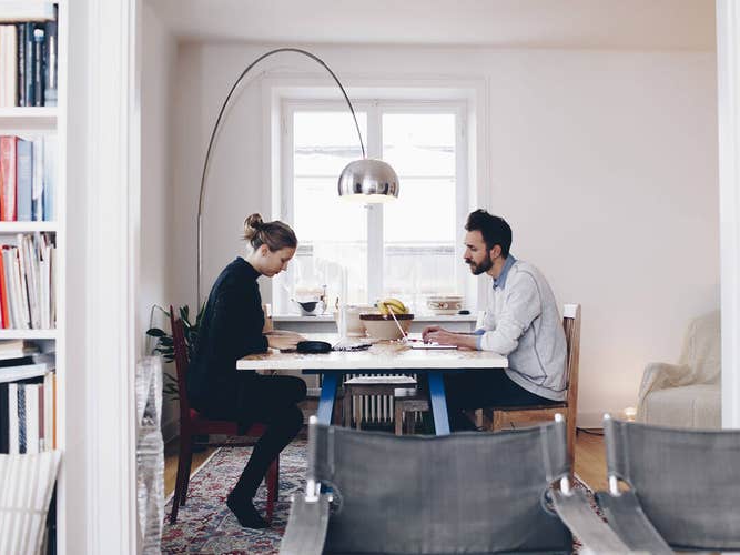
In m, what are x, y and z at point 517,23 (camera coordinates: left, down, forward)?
(-0.96, -1.65, 4.44)

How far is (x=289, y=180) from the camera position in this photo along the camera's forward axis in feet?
16.6

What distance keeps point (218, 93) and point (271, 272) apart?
2.27m

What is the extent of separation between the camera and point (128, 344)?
1.84 m

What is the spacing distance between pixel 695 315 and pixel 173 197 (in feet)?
12.6

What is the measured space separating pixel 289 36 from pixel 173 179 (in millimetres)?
1266

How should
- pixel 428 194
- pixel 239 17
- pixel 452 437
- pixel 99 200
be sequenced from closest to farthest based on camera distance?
pixel 452 437
pixel 99 200
pixel 239 17
pixel 428 194

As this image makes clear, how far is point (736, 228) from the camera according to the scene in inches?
75.0

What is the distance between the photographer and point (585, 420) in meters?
4.89

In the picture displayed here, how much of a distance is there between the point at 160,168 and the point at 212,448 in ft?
6.07

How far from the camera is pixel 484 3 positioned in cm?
410

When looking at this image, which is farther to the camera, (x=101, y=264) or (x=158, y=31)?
(x=158, y=31)

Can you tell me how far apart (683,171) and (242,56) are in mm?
3273

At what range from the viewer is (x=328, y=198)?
5.09m

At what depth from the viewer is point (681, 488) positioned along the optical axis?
47.4 inches

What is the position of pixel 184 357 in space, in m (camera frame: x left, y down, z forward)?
(0.84, 0.36, 3.06)

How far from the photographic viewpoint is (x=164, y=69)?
14.6 feet

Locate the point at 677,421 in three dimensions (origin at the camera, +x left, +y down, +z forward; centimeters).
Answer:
(-169, 79, 377)

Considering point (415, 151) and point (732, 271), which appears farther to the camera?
point (415, 151)

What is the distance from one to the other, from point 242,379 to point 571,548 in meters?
1.79

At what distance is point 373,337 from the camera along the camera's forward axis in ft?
10.3

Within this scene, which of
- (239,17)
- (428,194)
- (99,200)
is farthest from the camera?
(428,194)

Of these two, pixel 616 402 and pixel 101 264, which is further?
pixel 616 402
